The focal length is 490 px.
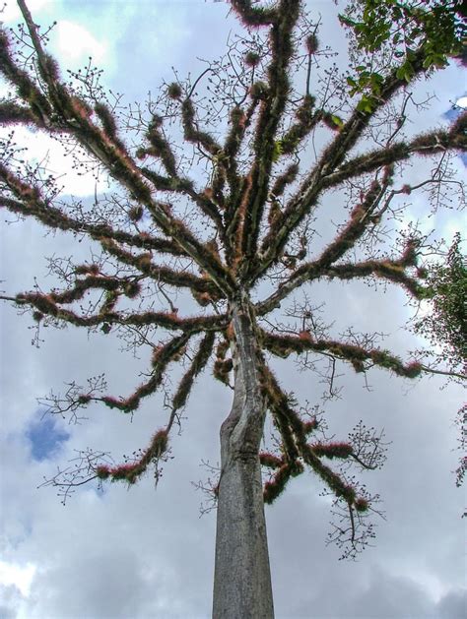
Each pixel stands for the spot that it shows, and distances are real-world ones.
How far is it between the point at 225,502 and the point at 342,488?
4.94 meters

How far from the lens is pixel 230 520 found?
565cm

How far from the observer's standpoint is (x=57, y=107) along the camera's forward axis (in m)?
7.02

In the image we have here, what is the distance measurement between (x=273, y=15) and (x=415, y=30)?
149 inches

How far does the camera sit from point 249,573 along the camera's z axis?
502cm

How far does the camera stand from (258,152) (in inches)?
352

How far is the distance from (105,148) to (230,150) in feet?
11.1

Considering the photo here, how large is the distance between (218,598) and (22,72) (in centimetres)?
707

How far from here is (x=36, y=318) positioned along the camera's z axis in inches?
394

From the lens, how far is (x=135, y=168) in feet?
26.9

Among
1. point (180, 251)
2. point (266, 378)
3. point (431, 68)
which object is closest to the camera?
point (431, 68)

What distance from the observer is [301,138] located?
10.7 m

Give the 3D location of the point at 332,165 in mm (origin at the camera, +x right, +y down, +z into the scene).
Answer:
(1902, -2763, 9422)

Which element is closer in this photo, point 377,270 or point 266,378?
point 266,378

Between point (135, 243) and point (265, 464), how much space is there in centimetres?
557

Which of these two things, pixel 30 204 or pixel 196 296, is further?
pixel 196 296

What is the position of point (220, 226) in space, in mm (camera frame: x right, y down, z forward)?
(-279, -1735, 10281)

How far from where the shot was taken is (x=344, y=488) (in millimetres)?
10055

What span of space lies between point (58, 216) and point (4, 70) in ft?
10.1

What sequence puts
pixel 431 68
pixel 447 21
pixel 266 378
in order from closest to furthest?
1. pixel 447 21
2. pixel 431 68
3. pixel 266 378

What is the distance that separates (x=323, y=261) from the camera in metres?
10.0

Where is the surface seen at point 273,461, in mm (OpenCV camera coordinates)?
(875, 3328, 10758)

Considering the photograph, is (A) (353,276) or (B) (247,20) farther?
(A) (353,276)
